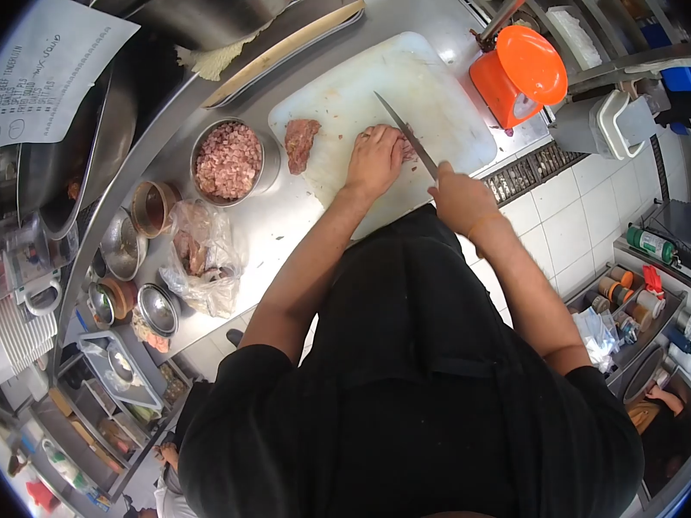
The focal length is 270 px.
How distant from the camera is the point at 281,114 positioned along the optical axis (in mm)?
490

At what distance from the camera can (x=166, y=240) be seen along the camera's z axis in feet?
2.111

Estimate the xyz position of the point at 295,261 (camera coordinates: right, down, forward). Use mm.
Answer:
(-77, 3, 412)

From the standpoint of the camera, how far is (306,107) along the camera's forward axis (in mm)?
480

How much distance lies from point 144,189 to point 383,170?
608 millimetres

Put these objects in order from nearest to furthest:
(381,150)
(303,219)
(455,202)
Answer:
(455,202), (381,150), (303,219)

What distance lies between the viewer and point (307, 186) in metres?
0.557

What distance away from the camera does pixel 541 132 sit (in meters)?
0.470

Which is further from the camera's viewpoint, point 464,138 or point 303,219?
point 303,219

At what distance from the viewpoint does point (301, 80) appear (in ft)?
1.539

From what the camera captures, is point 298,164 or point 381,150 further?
point 298,164

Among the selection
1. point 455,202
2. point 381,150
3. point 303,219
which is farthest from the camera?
point 303,219

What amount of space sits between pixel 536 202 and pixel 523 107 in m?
1.103

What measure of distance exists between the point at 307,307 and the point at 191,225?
0.385 meters

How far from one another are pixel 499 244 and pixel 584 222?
1.720 m

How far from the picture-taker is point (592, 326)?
35.59 inches

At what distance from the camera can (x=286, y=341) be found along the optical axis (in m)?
0.326

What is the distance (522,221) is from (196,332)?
5.465 ft

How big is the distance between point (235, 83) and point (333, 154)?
0.290 metres

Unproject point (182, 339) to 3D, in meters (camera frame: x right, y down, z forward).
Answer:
(-0.557, 0.271, 0.753)

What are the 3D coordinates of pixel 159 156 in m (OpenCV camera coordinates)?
(-0.533, -0.294, 0.581)

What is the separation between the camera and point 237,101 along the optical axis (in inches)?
19.60

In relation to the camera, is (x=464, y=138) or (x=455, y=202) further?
(x=464, y=138)
